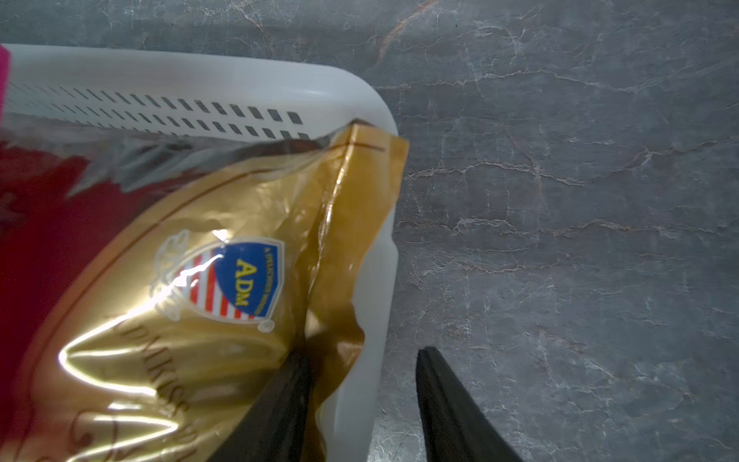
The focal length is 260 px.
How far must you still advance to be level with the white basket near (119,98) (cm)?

9.3 centimeters

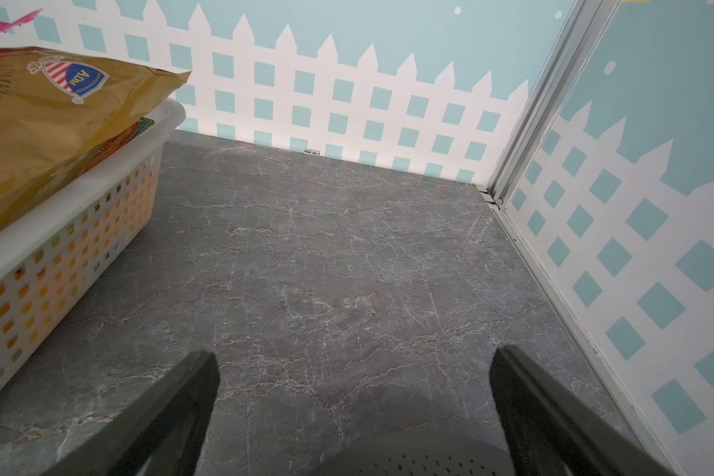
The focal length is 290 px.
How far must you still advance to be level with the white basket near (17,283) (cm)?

5.4 centimeters

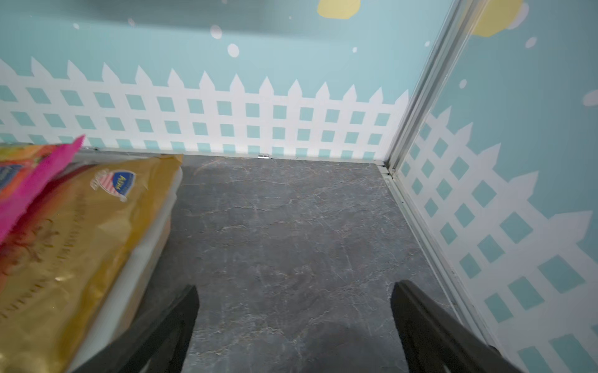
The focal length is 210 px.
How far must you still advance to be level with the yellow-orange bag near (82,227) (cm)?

8.5 centimeters

